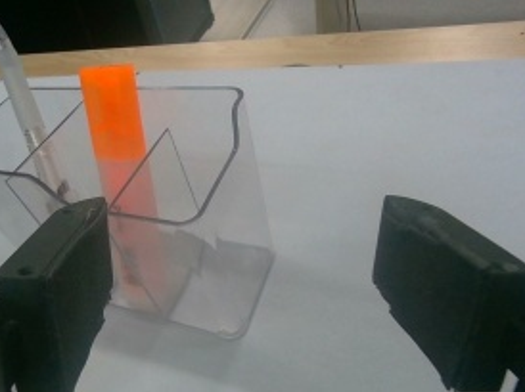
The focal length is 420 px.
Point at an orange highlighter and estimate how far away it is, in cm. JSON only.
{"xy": [108, 81], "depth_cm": 17.0}
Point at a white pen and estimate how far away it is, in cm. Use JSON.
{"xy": [4, 54], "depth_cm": 19.7}
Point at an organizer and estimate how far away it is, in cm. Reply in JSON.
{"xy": [190, 236], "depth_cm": 14.6}
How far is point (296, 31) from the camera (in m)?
1.94
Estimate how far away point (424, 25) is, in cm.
174.4
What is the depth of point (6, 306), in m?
0.07
